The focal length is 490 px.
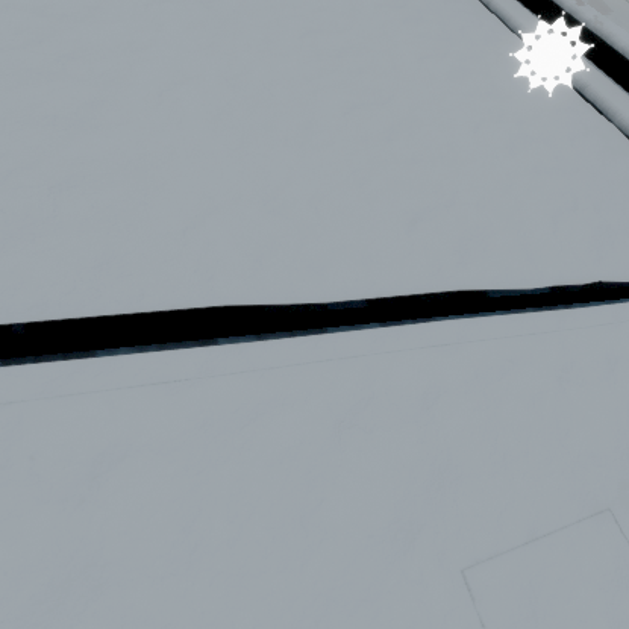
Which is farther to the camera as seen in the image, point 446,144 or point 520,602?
point 446,144

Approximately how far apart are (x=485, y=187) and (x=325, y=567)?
1.43m

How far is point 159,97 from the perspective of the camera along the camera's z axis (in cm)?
155

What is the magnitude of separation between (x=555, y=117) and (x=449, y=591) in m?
2.50

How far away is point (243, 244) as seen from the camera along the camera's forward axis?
1230mm

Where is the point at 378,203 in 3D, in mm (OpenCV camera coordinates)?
(208, -359, 1515)

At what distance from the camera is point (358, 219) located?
142 cm

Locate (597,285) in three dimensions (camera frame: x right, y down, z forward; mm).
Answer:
(1193, -121, 1902)

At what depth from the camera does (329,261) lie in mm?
1280

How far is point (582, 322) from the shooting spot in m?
1.42

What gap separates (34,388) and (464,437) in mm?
829

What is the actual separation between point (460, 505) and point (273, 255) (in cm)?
71

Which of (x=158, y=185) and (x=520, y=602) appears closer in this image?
(x=520, y=602)

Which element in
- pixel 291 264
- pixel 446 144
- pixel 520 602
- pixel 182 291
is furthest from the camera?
pixel 446 144

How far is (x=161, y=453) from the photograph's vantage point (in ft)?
2.94

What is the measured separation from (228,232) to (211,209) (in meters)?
0.09

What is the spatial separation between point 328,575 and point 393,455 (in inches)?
9.7

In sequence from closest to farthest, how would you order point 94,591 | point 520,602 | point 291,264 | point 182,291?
point 94,591
point 520,602
point 182,291
point 291,264

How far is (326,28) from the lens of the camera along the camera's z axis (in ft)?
7.50

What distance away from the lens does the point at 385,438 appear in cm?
101

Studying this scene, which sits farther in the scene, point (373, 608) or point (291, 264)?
point (291, 264)

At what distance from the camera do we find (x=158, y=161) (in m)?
1.36

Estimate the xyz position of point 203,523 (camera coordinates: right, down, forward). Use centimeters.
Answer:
(-17, 33, 85)
